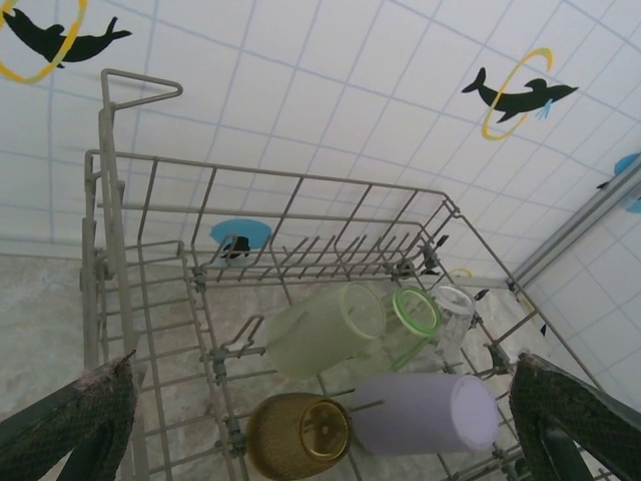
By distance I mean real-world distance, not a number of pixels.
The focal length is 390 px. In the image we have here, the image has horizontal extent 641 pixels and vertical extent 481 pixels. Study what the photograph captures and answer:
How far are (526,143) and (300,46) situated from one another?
0.385 meters

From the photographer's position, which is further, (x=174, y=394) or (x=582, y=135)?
(x=582, y=135)

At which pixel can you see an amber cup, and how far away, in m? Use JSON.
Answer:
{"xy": [298, 436], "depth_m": 0.298}

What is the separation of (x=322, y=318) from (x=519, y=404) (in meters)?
0.278

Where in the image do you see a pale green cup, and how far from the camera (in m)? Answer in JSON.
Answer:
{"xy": [326, 329], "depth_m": 0.362}

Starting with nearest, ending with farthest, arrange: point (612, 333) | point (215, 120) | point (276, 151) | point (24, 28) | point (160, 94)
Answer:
point (24, 28) < point (160, 94) < point (215, 120) < point (276, 151) < point (612, 333)

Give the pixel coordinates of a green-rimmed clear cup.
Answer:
(416, 316)

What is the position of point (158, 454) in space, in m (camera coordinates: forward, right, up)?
(0.353, -0.146, -0.192)

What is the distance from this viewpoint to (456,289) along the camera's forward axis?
0.508 meters

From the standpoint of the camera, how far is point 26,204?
441 millimetres

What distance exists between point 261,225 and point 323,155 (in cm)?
13.6

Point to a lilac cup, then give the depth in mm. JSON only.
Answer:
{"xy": [426, 413], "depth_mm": 341}

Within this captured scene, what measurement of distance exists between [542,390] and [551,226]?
810 millimetres

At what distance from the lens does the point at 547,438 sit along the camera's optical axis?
82mm

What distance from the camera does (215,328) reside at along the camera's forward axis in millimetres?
472

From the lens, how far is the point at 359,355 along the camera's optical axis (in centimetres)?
47.3

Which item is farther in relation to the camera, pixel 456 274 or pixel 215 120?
pixel 456 274

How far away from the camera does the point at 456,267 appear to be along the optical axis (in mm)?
788

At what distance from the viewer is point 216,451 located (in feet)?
1.224

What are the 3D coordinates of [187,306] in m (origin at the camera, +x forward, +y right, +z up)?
(0.475, -0.159, -0.077)

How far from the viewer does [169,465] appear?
349mm
